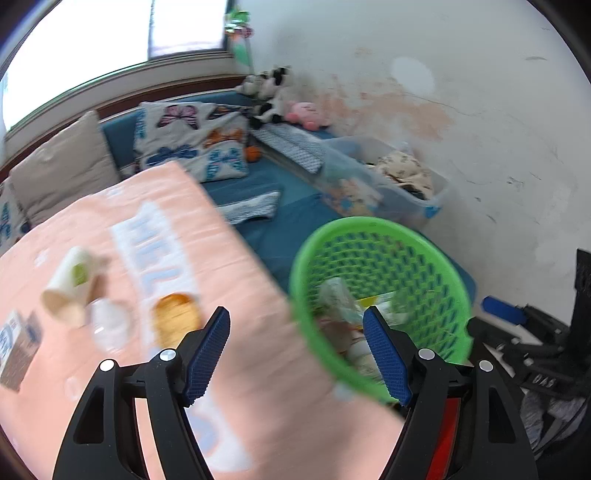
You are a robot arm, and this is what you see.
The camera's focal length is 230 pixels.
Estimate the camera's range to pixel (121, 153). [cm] Around 79.3 centimetres.
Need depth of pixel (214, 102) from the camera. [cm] Maybe 97.9 centimetres.
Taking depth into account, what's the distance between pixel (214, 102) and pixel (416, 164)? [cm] ~103.8 centimetres
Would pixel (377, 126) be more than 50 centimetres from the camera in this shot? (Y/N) Y
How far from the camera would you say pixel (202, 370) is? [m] Roughly 0.076 metres.
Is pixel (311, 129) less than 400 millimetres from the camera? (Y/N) N
